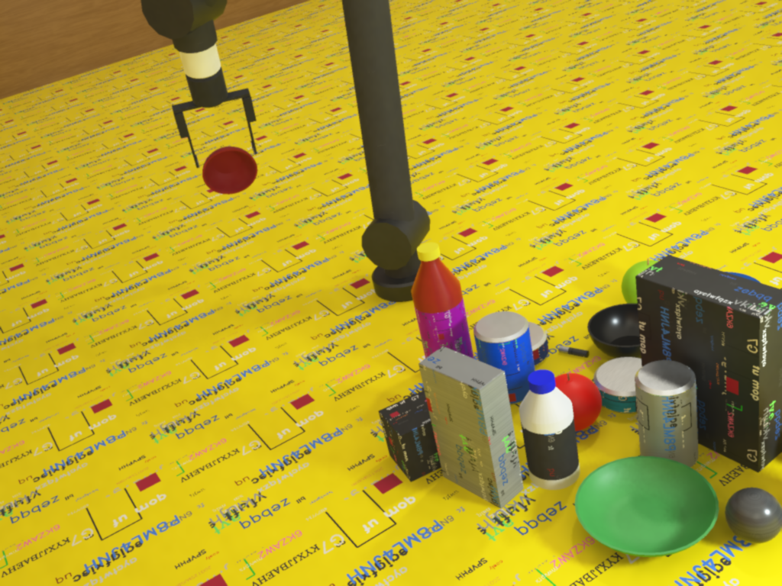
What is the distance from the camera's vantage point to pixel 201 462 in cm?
122.3

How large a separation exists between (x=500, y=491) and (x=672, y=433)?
0.677ft

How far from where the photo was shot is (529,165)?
1.907 metres

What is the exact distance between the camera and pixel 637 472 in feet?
3.326

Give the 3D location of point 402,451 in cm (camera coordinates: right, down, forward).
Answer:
(1.5, 19.5, 107.8)

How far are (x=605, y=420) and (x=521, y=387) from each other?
0.391 ft

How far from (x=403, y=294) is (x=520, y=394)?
14.36 inches

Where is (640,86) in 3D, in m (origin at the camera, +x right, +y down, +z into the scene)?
(0.627, -0.520, 2.204)

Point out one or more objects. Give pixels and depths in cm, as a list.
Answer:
- bottle [549,433]: 99.9 cm

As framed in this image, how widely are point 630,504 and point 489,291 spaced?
548mm

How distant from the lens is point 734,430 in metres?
1.000

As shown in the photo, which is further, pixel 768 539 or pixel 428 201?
pixel 428 201

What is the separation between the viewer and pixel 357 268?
164.1 centimetres

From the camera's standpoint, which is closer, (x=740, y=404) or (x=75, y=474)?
(x=740, y=404)

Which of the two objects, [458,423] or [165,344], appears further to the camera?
[165,344]

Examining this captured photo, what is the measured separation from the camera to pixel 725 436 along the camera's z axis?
1.016 meters

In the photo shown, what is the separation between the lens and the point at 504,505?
103.2 cm

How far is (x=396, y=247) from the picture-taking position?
1451 millimetres
